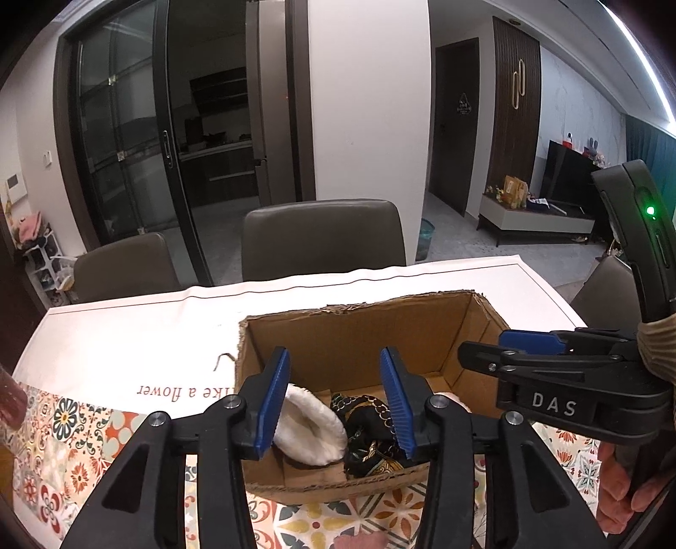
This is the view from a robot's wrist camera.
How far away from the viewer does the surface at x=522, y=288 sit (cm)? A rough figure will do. roughly 47 centimeters
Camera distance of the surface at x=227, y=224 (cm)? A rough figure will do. roughly 251 centimeters
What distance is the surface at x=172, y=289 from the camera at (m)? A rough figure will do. roughly 0.53 meters
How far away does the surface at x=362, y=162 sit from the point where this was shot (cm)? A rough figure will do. roughly 116 centimeters
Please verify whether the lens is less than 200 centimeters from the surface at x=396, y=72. yes
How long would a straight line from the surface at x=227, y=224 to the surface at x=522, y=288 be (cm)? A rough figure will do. roughly 265 centimeters
